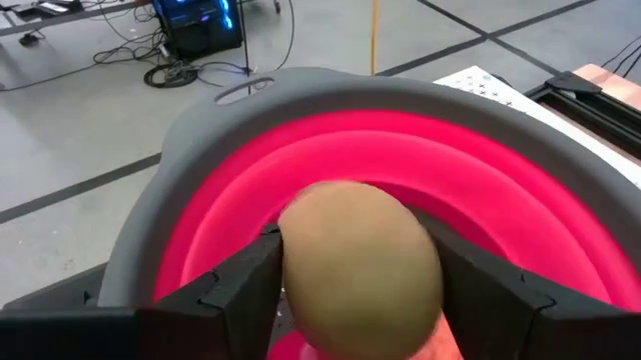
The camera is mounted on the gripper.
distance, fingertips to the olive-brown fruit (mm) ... 23
